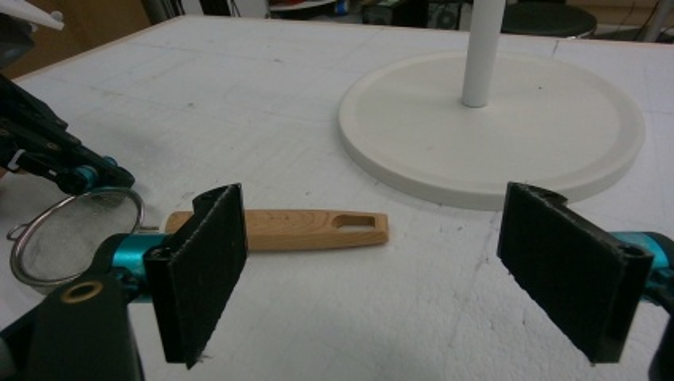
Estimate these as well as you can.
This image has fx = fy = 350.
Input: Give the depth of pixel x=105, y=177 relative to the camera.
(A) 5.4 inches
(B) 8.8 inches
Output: B
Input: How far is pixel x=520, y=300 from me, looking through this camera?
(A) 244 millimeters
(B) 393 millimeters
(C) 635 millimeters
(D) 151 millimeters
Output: D
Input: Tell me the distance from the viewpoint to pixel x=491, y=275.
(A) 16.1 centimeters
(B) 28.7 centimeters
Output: A
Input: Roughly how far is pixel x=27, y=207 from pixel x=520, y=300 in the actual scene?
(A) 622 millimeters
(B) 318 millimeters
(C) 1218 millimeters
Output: B
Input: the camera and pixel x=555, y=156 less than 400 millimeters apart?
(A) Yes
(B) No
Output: A
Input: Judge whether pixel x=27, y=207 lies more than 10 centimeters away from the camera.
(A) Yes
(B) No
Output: A
